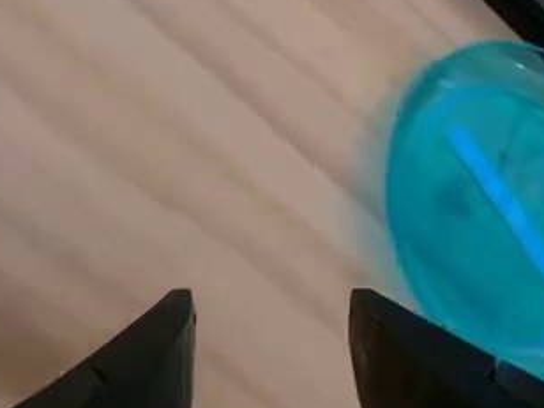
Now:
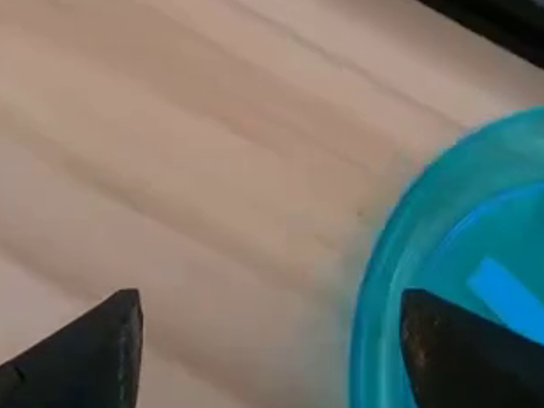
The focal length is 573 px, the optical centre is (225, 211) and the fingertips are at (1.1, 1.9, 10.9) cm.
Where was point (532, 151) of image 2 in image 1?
[490, 64]
